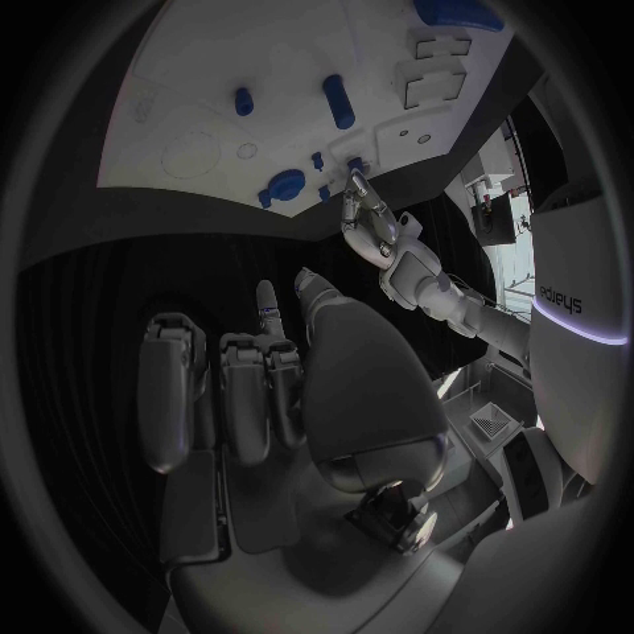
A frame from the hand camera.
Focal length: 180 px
Which is more close to camera, pixel [403, 197] or pixel [457, 202]?
A: pixel [403, 197]
B: pixel [457, 202]
-> A
Which is more close to camera, pixel [432, 341] or pixel [412, 163]?
A: pixel [432, 341]
B: pixel [412, 163]
-> B
Which is more close to camera, pixel [445, 221] or pixel [336, 218]?
A: pixel [445, 221]
B: pixel [336, 218]
-> B
How far are pixel [365, 284] and pixel [336, 218] from each other?
A: 532 mm
B: 256 mm
C: 1104 mm
-> A
